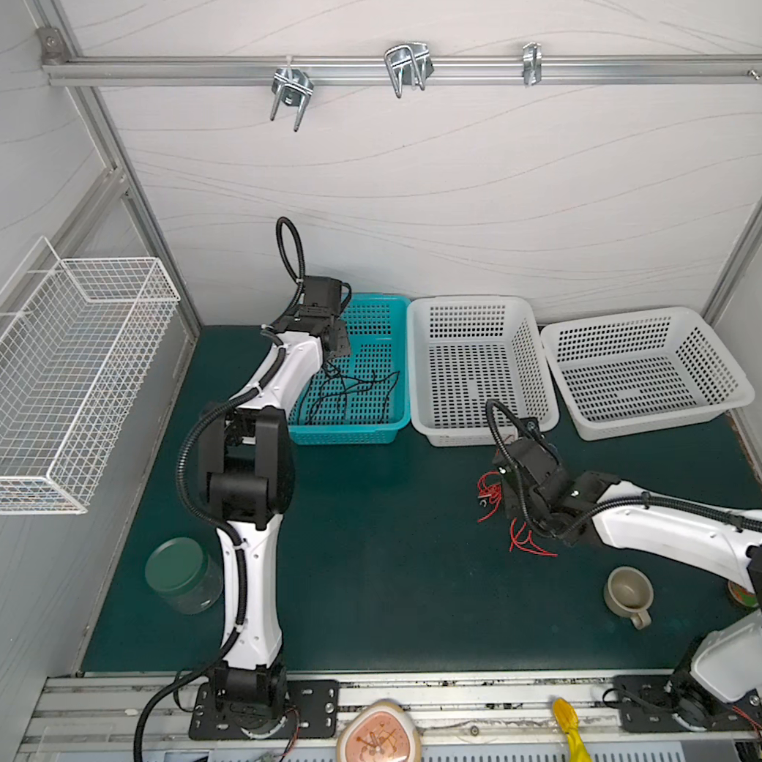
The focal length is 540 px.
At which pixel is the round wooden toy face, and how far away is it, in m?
(381, 735), 0.708 m
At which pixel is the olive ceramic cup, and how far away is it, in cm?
(629, 591), 85.5 cm
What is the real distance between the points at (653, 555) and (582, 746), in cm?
30.5
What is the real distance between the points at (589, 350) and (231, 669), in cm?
80.6
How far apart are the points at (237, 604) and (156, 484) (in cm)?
45.8
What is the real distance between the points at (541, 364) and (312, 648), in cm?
63.5
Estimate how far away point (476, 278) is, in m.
1.20
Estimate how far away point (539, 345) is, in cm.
108.3
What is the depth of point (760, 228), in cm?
105.0
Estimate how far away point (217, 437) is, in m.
0.59
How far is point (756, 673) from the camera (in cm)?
56.3
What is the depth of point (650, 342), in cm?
108.4
